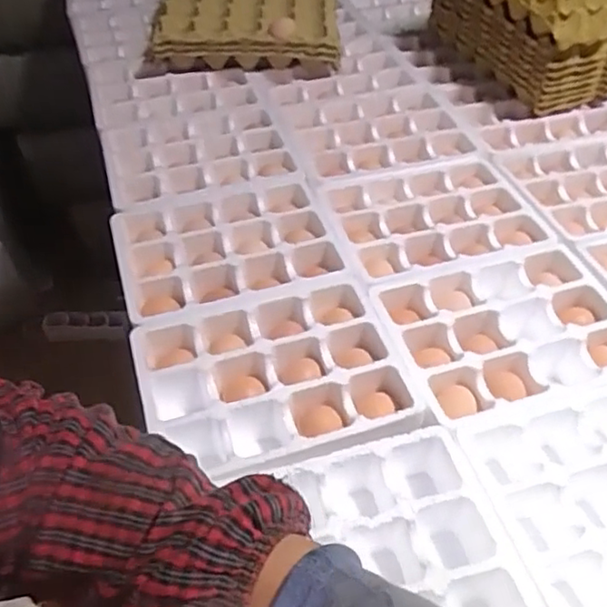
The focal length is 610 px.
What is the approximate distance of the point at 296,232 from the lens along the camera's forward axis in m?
0.738

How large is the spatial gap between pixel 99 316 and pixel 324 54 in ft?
3.992

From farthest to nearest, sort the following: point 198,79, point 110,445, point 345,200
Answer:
point 198,79 → point 345,200 → point 110,445

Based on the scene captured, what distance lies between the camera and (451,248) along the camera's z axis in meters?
0.719

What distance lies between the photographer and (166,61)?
3.284 feet

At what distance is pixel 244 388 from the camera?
60.5 centimetres

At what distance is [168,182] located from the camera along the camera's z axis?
79.7 centimetres

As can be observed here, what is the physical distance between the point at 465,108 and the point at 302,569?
823mm

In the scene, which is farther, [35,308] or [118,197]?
[35,308]

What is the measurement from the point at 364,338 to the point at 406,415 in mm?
108

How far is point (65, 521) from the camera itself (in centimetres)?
31.6

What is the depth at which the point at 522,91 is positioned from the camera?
3.042 feet

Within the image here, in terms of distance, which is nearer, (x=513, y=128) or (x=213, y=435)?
(x=213, y=435)

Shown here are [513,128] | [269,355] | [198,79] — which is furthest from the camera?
[198,79]

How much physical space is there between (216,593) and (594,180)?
75.6 cm

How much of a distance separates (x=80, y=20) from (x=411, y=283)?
0.839 meters

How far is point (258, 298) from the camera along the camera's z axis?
0.645m

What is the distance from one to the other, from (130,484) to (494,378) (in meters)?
0.389

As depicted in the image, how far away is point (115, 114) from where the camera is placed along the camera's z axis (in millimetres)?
903

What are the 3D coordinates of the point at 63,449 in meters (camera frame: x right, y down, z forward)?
(-0.133, 0.081, 0.338)

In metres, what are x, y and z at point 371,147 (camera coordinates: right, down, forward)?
(0.094, -0.215, 0.849)

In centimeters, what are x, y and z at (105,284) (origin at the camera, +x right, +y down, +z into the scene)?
(-61.0, -5.7, 189.5)

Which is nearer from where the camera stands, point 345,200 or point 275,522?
point 275,522
